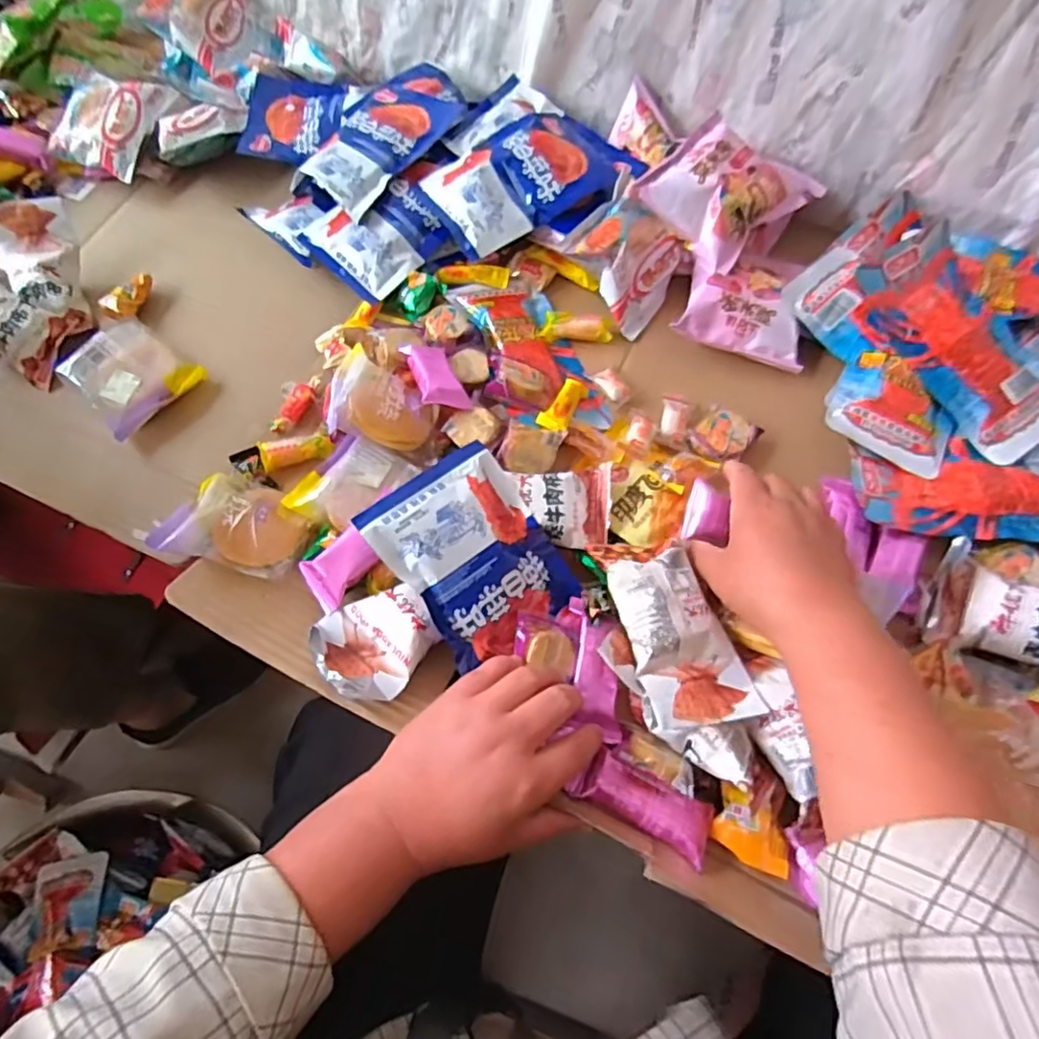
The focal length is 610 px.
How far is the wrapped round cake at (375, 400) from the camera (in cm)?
50.8
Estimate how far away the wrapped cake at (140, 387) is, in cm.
57.2
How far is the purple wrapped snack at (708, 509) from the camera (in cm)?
47.3
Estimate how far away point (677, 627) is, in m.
0.407
